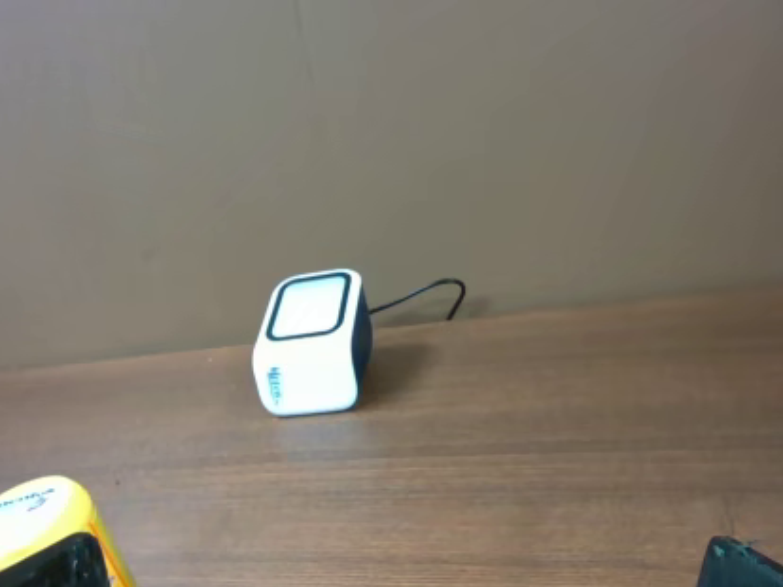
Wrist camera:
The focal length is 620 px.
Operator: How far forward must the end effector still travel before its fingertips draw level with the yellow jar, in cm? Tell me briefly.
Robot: The yellow jar: 18.4 centimeters.
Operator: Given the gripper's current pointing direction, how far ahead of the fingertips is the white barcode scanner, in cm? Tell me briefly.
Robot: Roughly 40.1 centimeters ahead of the tips.
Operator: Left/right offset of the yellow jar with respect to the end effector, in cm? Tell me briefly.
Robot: About 19.2 centimeters to the left.
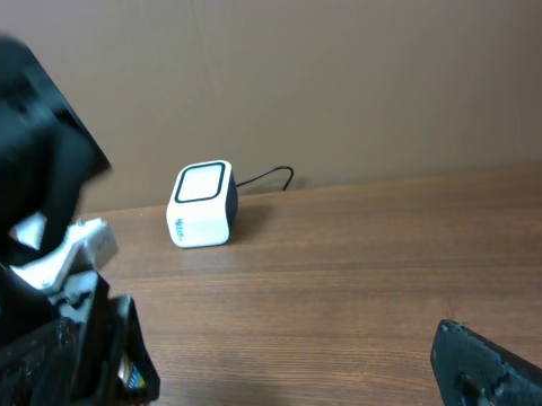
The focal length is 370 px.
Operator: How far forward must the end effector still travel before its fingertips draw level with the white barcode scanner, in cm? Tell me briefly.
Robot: The white barcode scanner: 40.1 centimeters.
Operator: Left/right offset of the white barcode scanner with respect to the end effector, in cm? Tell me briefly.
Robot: About 7.7 centimeters to the left.
